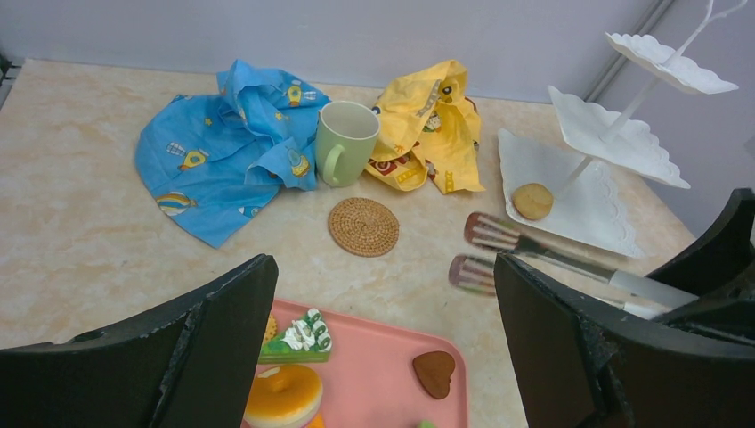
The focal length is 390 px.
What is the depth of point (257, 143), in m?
0.526
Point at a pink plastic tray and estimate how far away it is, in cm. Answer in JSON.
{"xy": [376, 397], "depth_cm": 38.6}
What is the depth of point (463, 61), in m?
0.813
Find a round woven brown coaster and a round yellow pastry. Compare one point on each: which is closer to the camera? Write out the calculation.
Round woven brown coaster: at (362, 223), depth ≈ 52.8 cm
Round yellow pastry: at (533, 196), depth ≈ 61.1 cm
Comparison: 52.8 < 61.1
Closer to the camera: round woven brown coaster
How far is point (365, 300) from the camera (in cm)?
45.8
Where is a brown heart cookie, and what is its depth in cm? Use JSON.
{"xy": [434, 365], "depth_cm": 41.5}
